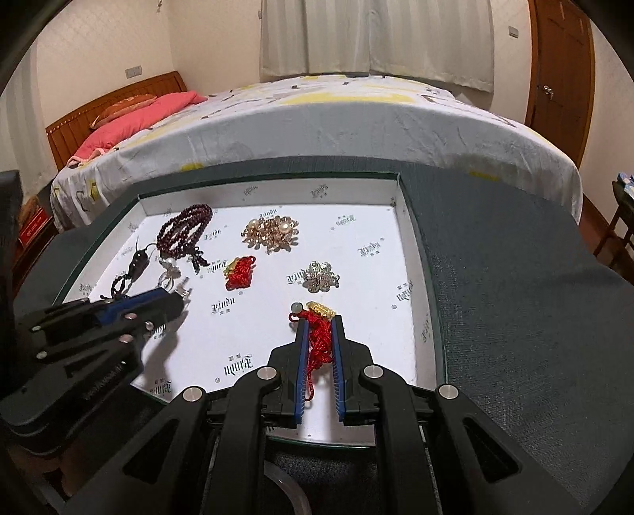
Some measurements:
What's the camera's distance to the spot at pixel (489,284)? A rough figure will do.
15 centimetres
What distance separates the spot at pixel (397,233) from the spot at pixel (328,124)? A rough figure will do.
26 centimetres
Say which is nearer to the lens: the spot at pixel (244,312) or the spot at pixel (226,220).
The spot at pixel (244,312)
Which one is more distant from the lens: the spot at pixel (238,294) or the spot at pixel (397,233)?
The spot at pixel (397,233)
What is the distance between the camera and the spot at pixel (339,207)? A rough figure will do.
23 centimetres
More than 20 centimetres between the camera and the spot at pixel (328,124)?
Yep
